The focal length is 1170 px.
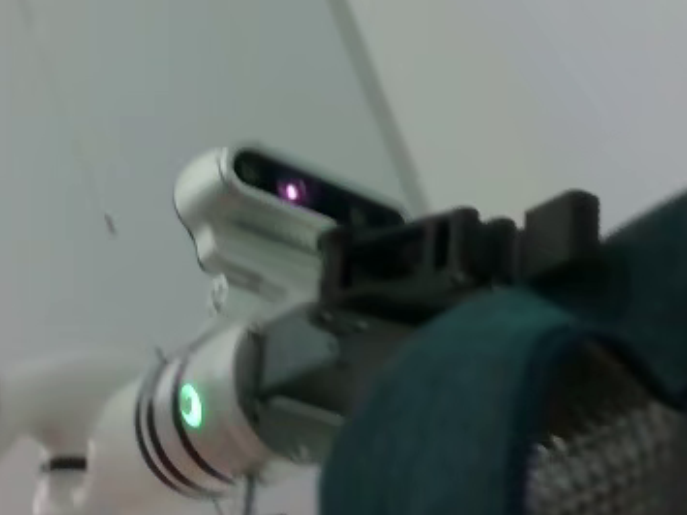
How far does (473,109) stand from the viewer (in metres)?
1.145

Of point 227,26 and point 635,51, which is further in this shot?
point 227,26

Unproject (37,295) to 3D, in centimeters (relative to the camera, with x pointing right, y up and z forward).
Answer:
(-33.9, -4.2, 128.5)

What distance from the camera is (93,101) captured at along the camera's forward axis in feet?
4.324

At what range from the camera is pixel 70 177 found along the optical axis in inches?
51.34

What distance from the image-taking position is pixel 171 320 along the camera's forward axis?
1308 millimetres

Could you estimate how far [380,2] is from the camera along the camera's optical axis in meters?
1.269

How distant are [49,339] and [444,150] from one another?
1.574ft

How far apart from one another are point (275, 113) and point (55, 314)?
341mm

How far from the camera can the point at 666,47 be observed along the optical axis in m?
0.811

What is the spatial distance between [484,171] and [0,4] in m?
0.586

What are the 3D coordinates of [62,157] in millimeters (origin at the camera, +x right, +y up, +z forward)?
(-317, 113, 1305)

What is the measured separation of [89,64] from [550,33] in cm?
59.0

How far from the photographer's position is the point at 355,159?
4.461 feet

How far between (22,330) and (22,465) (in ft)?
0.481

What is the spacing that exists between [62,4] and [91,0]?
3.3 cm

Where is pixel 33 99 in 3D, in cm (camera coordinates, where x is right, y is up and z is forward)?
(-35.1, 17.9, 130.6)

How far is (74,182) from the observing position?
1.304m

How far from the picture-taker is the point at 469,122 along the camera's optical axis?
116.1 cm

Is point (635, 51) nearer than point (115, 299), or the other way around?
point (635, 51)
